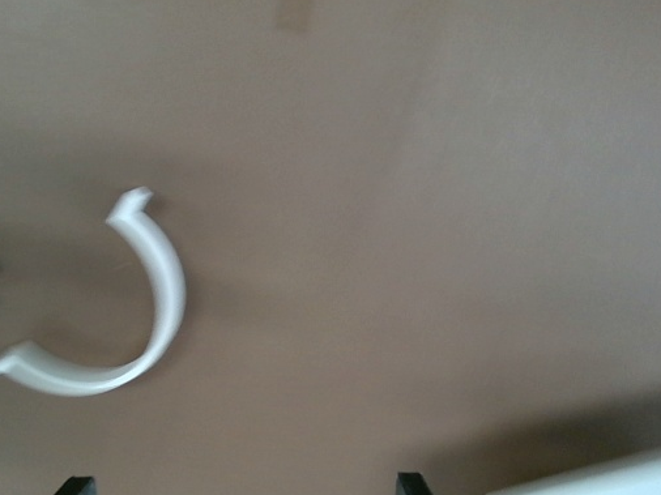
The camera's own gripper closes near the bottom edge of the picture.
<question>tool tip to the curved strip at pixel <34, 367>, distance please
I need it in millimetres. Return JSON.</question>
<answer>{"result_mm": 319}</answer>
